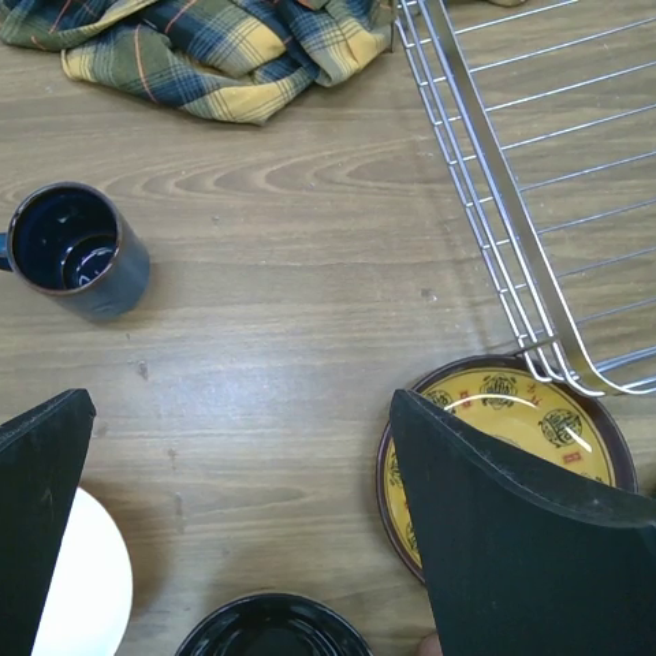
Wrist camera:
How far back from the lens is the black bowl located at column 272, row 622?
approx. 29 cm
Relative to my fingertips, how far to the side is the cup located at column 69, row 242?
left 11 cm
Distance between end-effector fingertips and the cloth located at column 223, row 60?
approx. 30 cm
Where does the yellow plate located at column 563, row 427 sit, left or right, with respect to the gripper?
right
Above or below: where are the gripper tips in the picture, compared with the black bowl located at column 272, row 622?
above
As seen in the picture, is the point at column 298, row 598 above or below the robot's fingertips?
below
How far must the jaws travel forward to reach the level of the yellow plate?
approx. 9 cm
